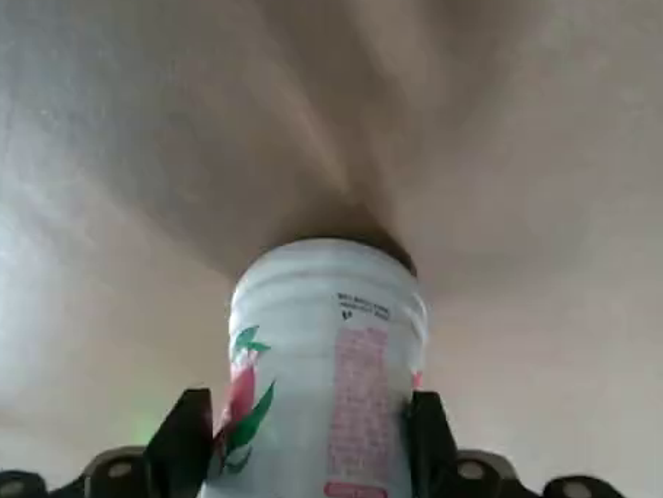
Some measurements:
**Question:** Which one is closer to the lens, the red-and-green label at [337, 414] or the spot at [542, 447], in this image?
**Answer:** That would be the red-and-green label at [337, 414].

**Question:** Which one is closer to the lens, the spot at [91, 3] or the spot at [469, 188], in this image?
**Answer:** That would be the spot at [91, 3].

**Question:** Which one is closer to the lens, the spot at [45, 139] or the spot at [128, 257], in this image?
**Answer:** That would be the spot at [45, 139].

